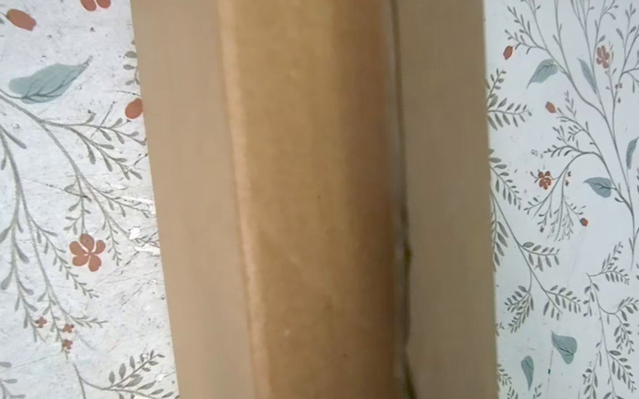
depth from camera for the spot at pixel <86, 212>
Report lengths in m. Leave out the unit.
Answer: 0.214
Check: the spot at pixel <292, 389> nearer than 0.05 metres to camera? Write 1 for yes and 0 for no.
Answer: 0
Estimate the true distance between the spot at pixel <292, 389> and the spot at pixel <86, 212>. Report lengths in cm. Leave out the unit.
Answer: 17.1
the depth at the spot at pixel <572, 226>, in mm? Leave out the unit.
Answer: 321
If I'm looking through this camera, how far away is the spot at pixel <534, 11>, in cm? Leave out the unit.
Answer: 31.3
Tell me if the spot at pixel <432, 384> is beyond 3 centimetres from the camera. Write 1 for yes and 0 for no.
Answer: 1
